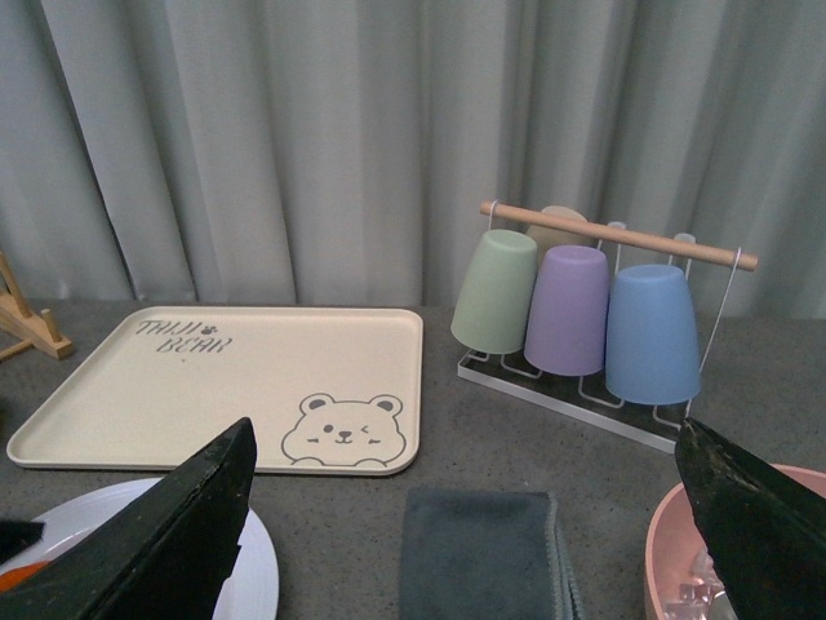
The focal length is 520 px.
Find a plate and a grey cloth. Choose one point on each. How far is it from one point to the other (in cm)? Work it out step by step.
Plate: at (248, 597), depth: about 33.7 cm
Grey cloth: at (483, 552), depth: about 38.1 cm
Offset in the image plane: about 16.1 cm
Depth offset = 38.1 - 33.7 = 4.4 cm
Straight-line distance = sqrt(offset in the image plane^2 + depth offset^2) = sqrt(16.1^2 + 4.4^2) = 16.7 cm
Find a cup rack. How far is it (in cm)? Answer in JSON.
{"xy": [584, 399], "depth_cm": 52.6}
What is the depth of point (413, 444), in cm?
48.2
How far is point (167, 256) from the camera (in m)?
0.68
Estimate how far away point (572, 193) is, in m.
0.64
